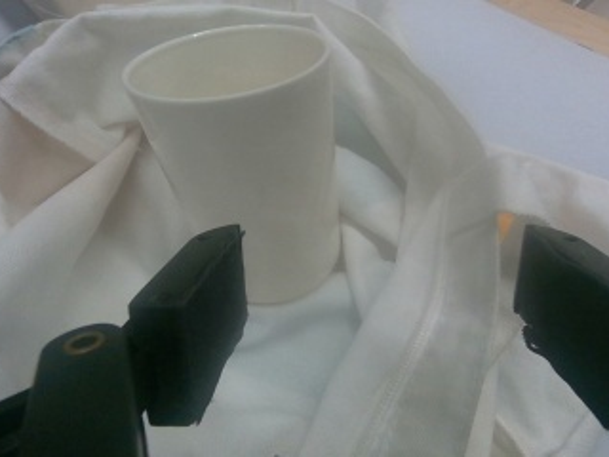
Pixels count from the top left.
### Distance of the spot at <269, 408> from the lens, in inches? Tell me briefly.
Estimated at 6.8 inches.

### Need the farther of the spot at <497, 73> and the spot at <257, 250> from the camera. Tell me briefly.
Farther: the spot at <497, 73>

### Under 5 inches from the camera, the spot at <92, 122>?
No

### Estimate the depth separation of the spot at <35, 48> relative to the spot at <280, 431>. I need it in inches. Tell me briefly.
1.0 inches more distance.

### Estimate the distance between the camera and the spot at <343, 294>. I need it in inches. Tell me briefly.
Looks like 7.6 inches.

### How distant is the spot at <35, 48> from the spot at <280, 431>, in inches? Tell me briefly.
They're about 7.6 inches apart.

